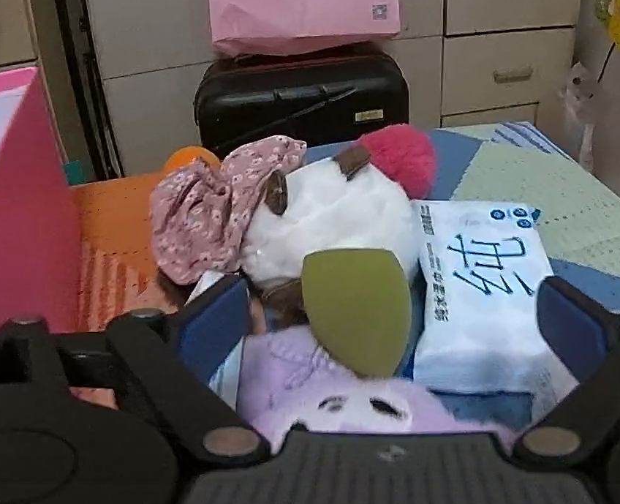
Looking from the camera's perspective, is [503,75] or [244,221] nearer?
[244,221]

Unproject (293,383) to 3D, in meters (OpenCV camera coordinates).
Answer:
(-0.007, 0.047, 0.191)

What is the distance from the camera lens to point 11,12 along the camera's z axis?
3.061 ft

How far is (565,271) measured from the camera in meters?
0.266

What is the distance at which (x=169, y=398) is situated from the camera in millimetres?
76

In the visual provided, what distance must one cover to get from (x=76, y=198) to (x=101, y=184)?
0.022 metres

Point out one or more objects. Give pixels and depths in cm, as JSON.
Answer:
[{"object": "black suitcase", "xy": [301, 104], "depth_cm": 81.9}, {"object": "open pink box", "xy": [8, 186], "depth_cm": 19.4}, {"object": "floral cloth", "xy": [207, 209], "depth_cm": 24.4}, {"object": "white plush", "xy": [331, 216], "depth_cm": 22.5}, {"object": "red pom-pom", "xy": [400, 159], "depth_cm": 30.8}, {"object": "purple plush", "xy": [338, 393], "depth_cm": 18.4}]

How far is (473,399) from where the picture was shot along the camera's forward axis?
0.701 feet

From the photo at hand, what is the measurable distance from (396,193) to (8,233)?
0.544 feet

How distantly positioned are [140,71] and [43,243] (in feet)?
2.681

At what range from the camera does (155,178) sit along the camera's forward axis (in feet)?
1.220

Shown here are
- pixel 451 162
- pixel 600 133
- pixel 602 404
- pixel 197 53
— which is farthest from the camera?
pixel 600 133

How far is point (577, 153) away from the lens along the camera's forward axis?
3.500ft

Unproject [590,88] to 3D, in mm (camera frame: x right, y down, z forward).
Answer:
(616, -347, 1050)

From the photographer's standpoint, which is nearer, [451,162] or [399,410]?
[399,410]

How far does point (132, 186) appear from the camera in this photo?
0.366 m

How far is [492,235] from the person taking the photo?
25.9 cm

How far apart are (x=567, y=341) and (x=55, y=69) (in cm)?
120.4
